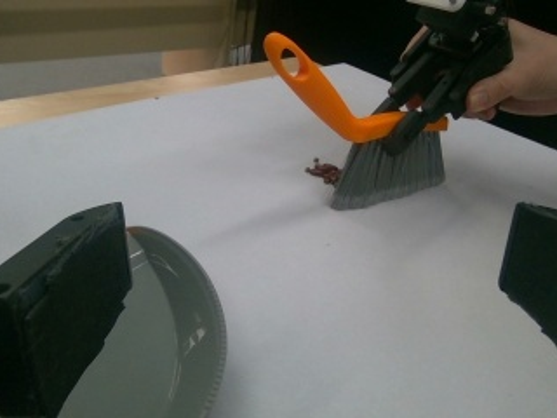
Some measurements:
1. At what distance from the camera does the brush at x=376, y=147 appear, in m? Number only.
0.33
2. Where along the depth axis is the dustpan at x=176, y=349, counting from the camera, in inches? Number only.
8
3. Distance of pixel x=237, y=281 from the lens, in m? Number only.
0.25
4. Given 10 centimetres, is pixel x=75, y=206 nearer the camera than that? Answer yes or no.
no
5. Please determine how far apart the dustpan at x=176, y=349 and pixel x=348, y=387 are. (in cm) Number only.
9
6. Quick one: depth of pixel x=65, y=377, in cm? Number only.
7
